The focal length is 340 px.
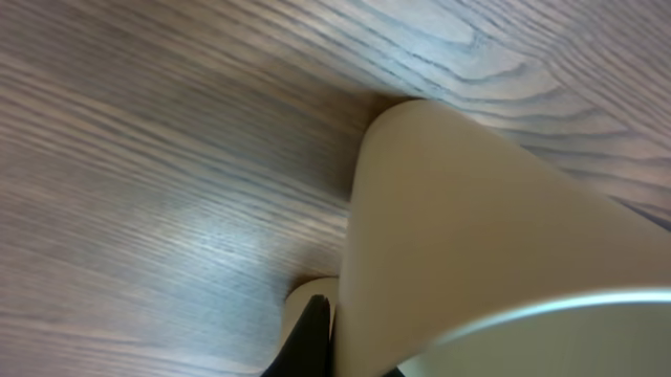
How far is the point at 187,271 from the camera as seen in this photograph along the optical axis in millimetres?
229

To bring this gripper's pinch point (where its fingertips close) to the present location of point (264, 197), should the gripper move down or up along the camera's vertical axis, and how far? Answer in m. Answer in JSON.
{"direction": "up", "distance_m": 0.029}

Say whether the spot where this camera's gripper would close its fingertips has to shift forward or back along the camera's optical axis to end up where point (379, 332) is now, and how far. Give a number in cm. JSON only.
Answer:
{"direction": "back", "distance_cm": 2.7}

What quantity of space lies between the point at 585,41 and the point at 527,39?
0.120 ft

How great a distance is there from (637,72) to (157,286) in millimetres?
339

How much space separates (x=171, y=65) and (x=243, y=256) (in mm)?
124

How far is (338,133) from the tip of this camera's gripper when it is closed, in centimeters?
12.6

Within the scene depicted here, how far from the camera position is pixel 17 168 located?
7.45 inches

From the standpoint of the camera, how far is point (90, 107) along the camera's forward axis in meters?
0.181

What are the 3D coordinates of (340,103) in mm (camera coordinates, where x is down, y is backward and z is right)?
(-50, -195, 1)

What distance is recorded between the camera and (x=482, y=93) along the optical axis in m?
0.203

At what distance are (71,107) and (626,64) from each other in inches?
12.62

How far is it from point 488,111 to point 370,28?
8.8cm

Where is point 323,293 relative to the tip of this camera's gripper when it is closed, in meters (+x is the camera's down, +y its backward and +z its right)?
(0.037, -0.136, -0.009)

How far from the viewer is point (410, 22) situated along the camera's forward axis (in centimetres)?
18.2

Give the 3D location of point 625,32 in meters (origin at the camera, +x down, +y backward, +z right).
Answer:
(-0.092, -0.197, 0.168)

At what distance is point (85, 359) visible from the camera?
0.249 m

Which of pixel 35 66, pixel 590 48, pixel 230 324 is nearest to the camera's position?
pixel 35 66

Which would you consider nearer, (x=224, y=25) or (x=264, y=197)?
(x=224, y=25)

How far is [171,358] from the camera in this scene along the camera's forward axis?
258mm

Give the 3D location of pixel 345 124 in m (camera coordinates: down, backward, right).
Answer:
(-0.039, -0.201, 0.005)

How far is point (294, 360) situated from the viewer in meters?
0.060

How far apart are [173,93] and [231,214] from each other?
0.255 feet

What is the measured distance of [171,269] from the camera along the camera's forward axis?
0.227 m

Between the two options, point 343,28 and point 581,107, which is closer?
point 343,28

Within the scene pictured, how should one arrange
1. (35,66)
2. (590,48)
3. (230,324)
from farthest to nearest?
(230,324)
(590,48)
(35,66)
